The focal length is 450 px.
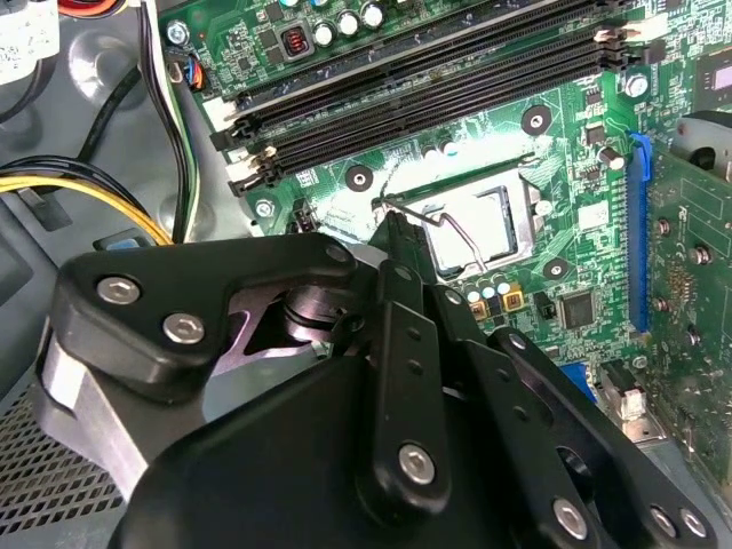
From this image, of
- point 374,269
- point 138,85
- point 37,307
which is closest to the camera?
point 374,269

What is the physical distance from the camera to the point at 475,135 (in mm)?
184

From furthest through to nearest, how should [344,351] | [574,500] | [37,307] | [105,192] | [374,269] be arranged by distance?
1. [37,307]
2. [105,192]
3. [374,269]
4. [344,351]
5. [574,500]

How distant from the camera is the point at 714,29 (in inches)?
6.49

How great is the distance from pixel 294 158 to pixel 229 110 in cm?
3.5

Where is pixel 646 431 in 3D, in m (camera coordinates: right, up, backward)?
(0.148, -0.084, -0.235)

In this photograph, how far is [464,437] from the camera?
3.27 inches

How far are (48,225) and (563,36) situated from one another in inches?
9.25

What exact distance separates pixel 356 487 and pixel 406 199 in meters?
0.15

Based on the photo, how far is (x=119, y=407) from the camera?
2.66 inches

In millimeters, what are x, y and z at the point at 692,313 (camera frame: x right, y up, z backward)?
(130, -17, -178)

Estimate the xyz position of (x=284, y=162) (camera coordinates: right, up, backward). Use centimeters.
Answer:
(-3.3, 4.4, -18.2)

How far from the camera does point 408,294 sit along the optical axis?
0.377ft

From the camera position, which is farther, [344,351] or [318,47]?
[318,47]

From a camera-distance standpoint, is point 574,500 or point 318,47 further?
point 318,47

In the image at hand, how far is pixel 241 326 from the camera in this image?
0.323 ft

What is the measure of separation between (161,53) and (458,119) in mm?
112

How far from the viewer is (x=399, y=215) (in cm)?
16.4

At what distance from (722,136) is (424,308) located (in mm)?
111

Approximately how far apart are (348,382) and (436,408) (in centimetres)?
1.7

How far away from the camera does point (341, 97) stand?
170 mm

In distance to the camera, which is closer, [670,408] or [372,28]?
[372,28]

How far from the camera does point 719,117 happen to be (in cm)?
14.7
